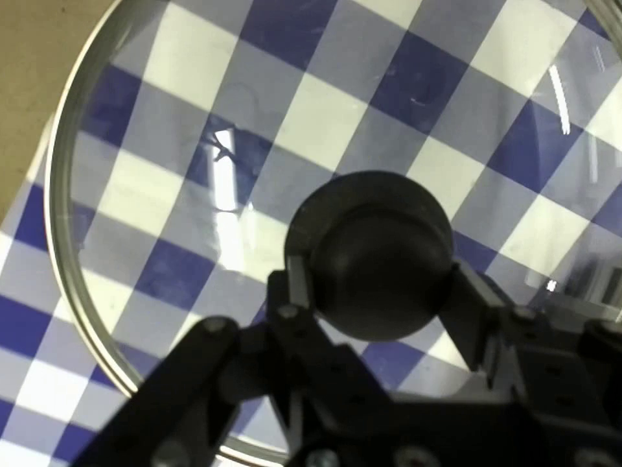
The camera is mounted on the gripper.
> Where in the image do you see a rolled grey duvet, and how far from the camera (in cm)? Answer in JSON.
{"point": null, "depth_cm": null}
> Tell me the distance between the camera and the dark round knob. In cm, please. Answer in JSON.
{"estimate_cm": 14.9}
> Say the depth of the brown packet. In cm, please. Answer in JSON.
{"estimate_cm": null}
